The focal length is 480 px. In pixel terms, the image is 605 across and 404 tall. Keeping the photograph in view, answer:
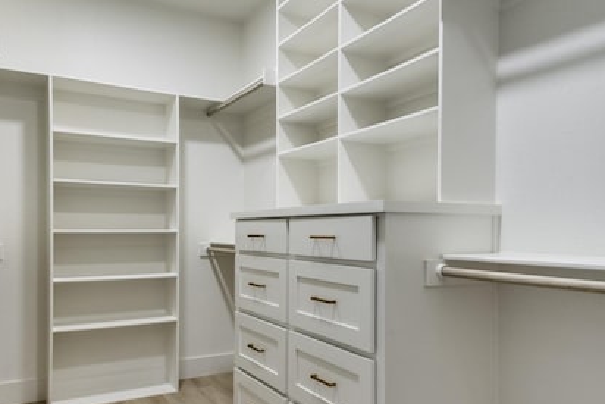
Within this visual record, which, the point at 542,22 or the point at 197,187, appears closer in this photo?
the point at 542,22

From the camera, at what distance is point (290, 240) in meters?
1.89

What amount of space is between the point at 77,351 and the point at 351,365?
2.04 m

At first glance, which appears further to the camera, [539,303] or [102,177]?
[102,177]

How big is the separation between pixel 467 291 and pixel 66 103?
100 inches

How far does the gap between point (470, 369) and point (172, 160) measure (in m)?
2.17

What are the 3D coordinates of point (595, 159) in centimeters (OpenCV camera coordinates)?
(85, -12, 145)

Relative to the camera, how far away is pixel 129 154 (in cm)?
306

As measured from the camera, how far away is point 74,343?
280cm

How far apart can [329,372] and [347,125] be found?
1035 mm

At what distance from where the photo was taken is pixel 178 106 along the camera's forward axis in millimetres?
2980

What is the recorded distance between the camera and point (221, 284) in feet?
11.1

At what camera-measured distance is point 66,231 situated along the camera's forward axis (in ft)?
8.64

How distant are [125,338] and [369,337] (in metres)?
2.07

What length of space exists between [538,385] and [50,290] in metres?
2.40

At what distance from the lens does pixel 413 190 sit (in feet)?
6.73

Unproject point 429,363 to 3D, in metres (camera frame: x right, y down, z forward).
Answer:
(0.40, 0.51, 1.49)

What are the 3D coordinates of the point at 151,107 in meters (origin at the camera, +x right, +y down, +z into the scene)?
(-1.01, -0.62, 3.16)

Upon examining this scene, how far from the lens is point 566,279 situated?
1177 mm

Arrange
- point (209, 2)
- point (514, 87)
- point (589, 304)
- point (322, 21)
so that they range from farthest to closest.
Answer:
point (209, 2), point (322, 21), point (514, 87), point (589, 304)

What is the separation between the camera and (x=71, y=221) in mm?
2853

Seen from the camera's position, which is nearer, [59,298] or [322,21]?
[322,21]

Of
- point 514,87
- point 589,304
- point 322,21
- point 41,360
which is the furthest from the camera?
point 41,360
